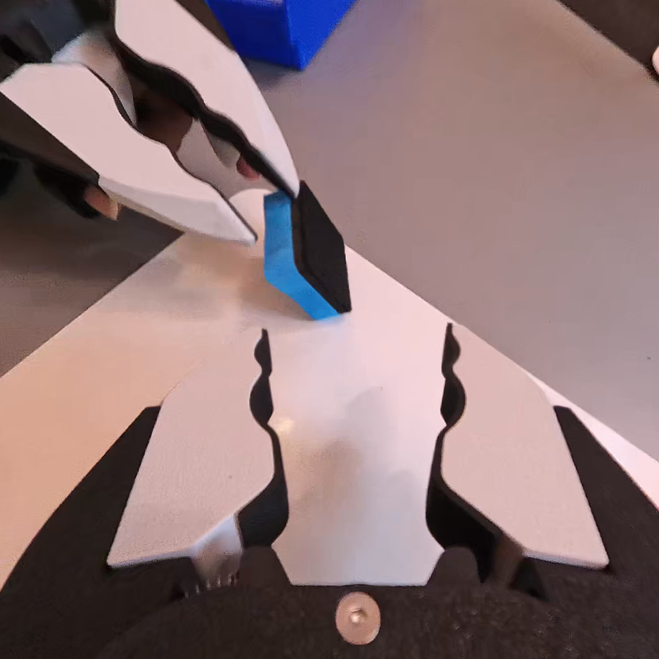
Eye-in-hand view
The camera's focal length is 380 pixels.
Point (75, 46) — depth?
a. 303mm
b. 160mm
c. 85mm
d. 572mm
b.
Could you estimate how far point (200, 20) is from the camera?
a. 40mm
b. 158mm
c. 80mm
b.
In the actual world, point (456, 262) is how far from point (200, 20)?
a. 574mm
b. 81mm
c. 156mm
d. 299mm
c.
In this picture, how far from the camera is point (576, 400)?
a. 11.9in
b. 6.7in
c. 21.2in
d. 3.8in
b.
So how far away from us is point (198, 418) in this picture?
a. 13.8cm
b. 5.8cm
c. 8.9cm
c.
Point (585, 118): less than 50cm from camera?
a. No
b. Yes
b.
